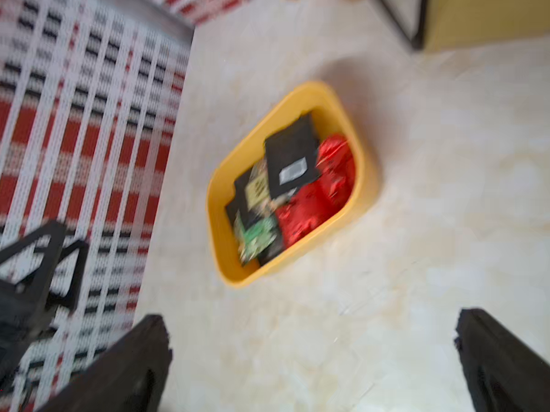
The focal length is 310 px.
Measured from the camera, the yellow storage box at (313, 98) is 37.6 cm away.
